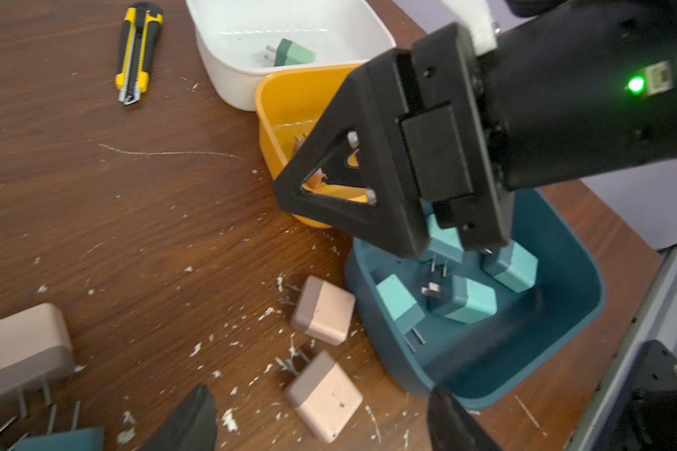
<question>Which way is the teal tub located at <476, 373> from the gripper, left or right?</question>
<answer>Right</answer>
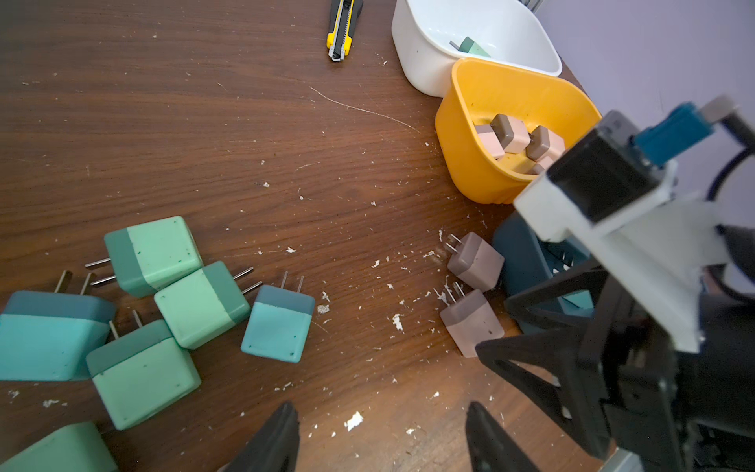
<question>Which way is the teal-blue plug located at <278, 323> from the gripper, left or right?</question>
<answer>Left</answer>
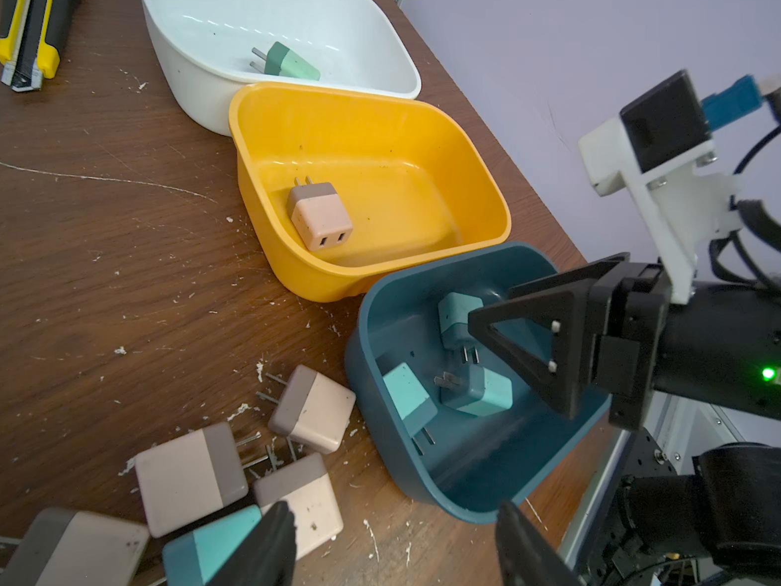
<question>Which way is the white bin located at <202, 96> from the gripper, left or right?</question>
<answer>Left</answer>
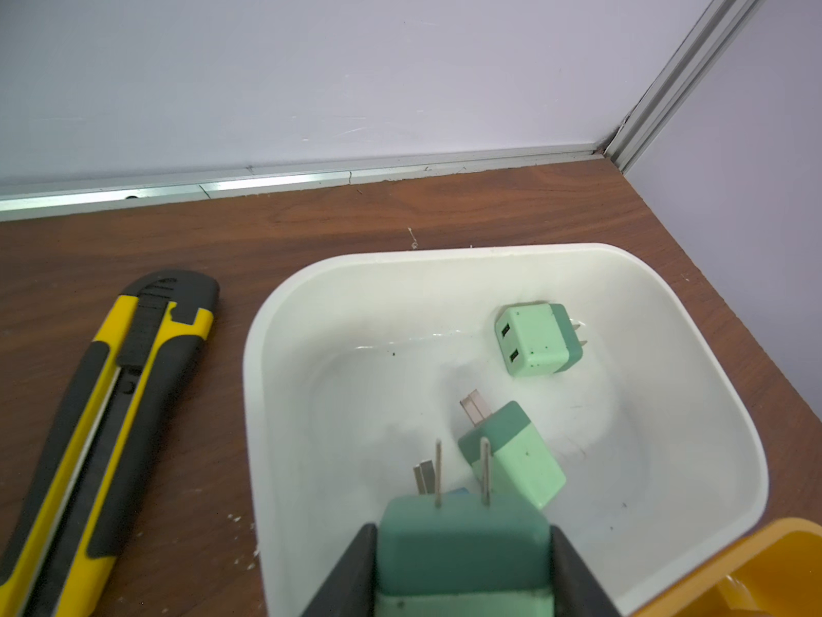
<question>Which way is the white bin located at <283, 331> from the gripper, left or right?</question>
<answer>Left</answer>
